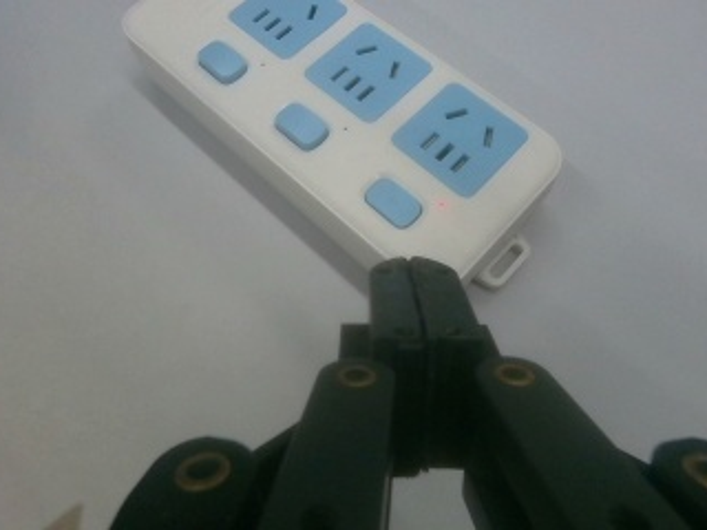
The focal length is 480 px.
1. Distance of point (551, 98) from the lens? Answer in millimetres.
Approximately 198 millimetres
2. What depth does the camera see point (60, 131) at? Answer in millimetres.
Approximately 205 millimetres
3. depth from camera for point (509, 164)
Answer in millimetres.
Approximately 155 millimetres
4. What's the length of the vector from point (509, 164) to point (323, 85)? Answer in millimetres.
Approximately 70 millimetres
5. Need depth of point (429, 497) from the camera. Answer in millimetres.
Approximately 149 millimetres
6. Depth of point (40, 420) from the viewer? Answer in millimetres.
Approximately 163 millimetres
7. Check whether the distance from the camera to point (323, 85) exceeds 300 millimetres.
No
